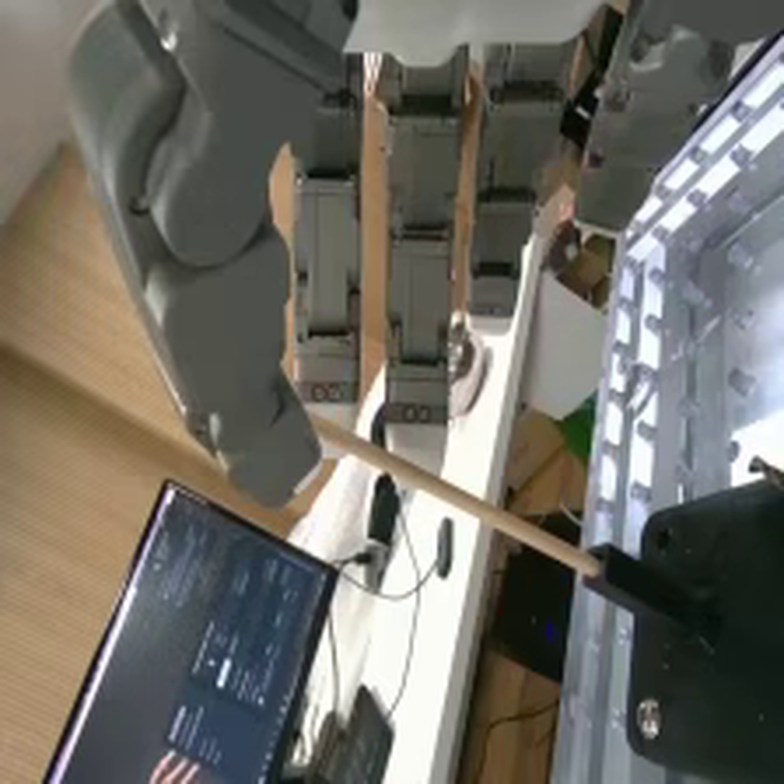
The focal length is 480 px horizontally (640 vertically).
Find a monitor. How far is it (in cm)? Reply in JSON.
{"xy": [194, 649], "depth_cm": 77.6}
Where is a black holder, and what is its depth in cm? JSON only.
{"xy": [701, 614], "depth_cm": 16.0}
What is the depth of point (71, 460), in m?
2.349
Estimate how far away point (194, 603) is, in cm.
79.3
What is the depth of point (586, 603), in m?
0.238
